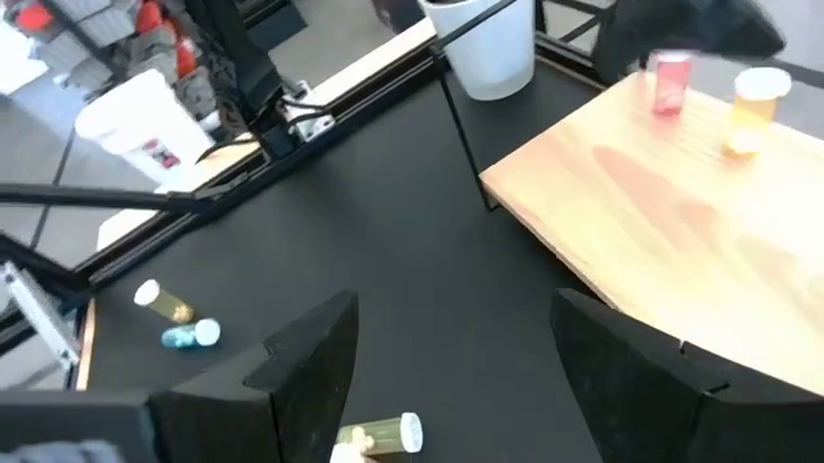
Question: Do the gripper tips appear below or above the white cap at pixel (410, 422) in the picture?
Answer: above

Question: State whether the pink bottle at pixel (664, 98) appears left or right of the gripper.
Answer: right

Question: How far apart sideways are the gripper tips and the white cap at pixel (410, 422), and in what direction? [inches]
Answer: 0.5 in to the left

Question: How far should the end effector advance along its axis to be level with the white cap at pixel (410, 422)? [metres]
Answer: 0.145 m

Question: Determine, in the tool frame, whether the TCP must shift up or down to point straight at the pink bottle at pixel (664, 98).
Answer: up

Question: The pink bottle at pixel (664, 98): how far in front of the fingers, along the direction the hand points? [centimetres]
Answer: 27.8 cm

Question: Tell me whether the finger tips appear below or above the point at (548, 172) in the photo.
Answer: below

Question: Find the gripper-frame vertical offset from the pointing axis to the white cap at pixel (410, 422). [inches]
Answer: 7.4 in down

